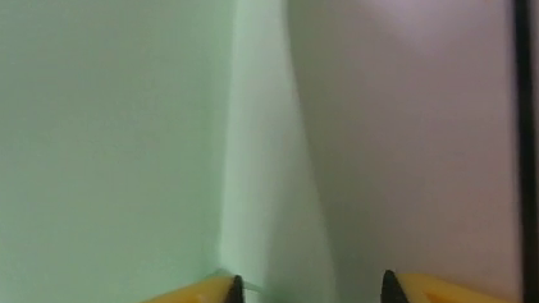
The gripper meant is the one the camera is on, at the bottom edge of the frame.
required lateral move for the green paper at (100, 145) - Left
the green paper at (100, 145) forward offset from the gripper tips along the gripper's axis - 4.7 cm
